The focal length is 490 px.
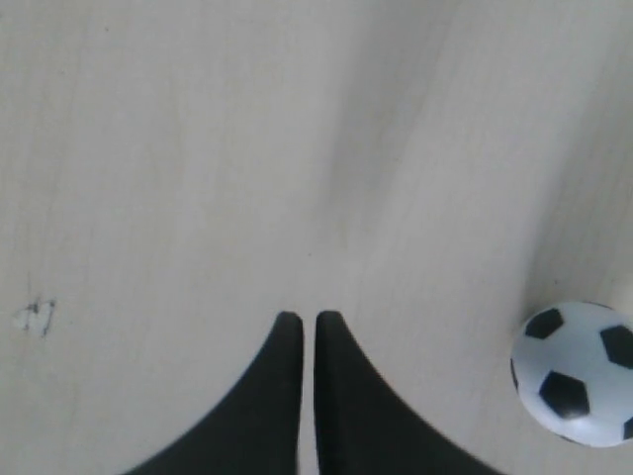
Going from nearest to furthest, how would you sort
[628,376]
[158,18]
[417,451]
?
[417,451]
[628,376]
[158,18]

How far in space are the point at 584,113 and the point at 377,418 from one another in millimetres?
109

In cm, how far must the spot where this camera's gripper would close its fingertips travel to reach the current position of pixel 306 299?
2.2

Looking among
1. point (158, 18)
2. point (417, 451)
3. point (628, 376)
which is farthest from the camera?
point (158, 18)

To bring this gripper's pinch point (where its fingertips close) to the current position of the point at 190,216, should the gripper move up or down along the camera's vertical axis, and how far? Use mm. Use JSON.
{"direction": "up", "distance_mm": 32}

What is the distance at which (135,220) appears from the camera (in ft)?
0.45

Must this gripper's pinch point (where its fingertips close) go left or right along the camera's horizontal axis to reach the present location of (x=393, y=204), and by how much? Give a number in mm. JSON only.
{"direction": "right", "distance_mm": 23}

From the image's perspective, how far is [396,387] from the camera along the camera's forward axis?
14.5 centimetres

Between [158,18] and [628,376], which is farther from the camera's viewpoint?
[158,18]

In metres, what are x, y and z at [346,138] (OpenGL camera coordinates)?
(0.009, 0.022, -0.136)

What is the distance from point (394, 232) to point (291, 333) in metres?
0.05

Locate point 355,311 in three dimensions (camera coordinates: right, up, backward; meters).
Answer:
(0.012, -0.027, -0.141)

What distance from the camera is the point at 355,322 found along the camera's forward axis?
0.14 meters

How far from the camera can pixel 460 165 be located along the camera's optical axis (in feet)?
0.45

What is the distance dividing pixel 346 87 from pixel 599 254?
88 mm

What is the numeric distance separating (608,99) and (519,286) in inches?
2.28

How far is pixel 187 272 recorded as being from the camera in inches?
5.45

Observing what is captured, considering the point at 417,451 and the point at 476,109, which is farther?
the point at 476,109

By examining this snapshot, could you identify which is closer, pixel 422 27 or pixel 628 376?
pixel 628 376

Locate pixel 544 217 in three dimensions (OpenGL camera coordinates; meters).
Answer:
(0.066, 0.000, -0.141)

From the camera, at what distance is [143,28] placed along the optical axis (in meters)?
0.13

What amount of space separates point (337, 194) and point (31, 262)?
0.09m

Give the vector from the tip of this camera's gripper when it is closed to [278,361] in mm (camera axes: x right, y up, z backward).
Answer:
(-6, 5, 29)

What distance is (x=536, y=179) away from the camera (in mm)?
139

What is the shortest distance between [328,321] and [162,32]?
0.09m

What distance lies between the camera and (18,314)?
0.14m

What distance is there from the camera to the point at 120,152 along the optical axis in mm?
134
